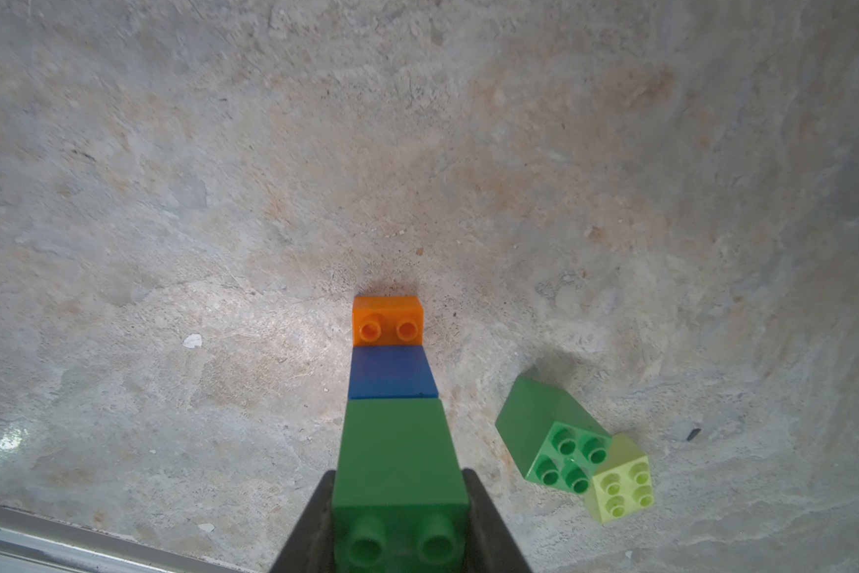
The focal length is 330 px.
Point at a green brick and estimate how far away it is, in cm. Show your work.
Pixel: (400, 496)
Edges: (334, 485), (464, 485)
Span in the image = 464 − 334 = 130 px
True span ≈ 3.1 cm
Depth = focal length × true span ÷ span in the image = 330 × 3.1 ÷ 130 = 7.9 cm
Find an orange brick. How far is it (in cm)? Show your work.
Pixel: (387, 317)
Edges: (352, 321), (423, 320)
Span in the image = √((423 − 352)² + (321 − 320)²) = 71 px
True span ≈ 3.1 cm
Depth = focal length × true span ÷ span in the image = 330 × 3.1 ÷ 71 = 14.4 cm
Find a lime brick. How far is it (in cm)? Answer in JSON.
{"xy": [621, 494], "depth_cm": 18.7}
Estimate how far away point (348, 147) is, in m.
0.145
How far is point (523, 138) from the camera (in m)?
0.149
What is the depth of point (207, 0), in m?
0.127
